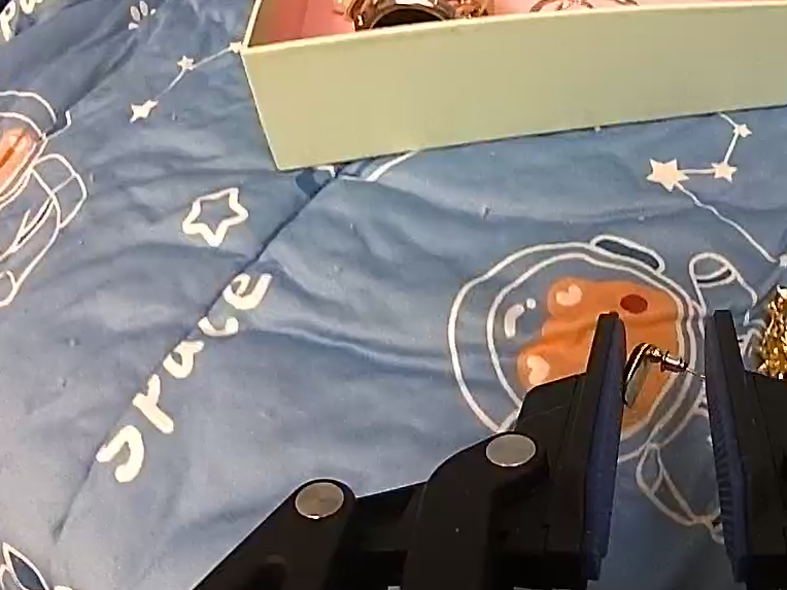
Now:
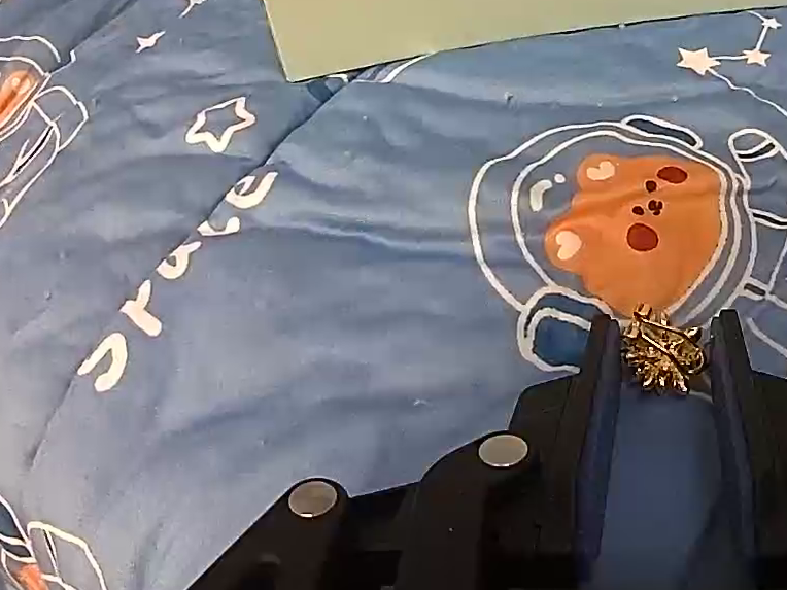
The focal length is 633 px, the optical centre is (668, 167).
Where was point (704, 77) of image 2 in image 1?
[671, 193]
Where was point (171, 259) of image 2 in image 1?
[176, 356]
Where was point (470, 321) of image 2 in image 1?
[450, 439]
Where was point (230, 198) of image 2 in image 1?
[227, 296]
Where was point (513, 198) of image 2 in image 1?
[489, 322]
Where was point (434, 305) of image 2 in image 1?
[417, 421]
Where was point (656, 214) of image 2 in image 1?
hidden
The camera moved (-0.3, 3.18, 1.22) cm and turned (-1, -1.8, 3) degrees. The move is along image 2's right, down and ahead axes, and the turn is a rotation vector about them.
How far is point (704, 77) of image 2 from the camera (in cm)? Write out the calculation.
In image 1: (671, 193)
Lens distortion: small
Corrected for the turn = (671, 193) rotated by (1, 1.8, -3) degrees = (692, 181)
Disparity in y = 181 - 77 = 104 px
Pixels from centre = 181 - 167 = 14 px
Depth = (focal length × move down - pixels from centre × move ahead) / disparity = (633 × 3.18 - 14 × 1.22) / 104 = (2012.94 - 17.08) / 104 = 1995.86 / 104 = 19.2 cm
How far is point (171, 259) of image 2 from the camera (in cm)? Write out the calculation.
In image 1: (176, 356)
Lens distortion: too large to triangulate
Depth by eye ≈ 11.5 cm
